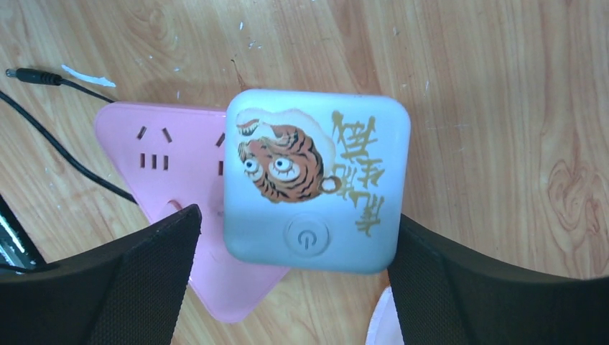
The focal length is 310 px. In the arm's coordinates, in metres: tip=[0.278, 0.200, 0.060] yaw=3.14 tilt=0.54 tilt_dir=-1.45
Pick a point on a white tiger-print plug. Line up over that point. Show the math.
White tiger-print plug: pixel (316, 180)
Spot straight below the gripper: (289, 211)
Gap right in the image ≈ 0.014 m
Gap up in the image ≈ 0.034 m
Image right, in the arm's axes = (cos(yaw), sin(yaw)) = (cos(3.14), sin(3.14)) = (-1.000, 0.002)
Image up, in the arm's axes = (-sin(yaw), cos(yaw)) = (-0.002, -1.000)
Move = gap right × image right + gap up × image up = 0.014 × (-1.000, 0.002) + 0.034 × (-0.002, -1.000) = (-0.014, -0.034) m
Target = tip + move = (0.278, 0.200) + (-0.014, -0.034) = (0.264, 0.166) m
Distance to move = √((-0.014)² + (-0.034)²) = 0.037 m
Already lined up (within 0.02 m)? 0.037 ≥ 0.02, so no
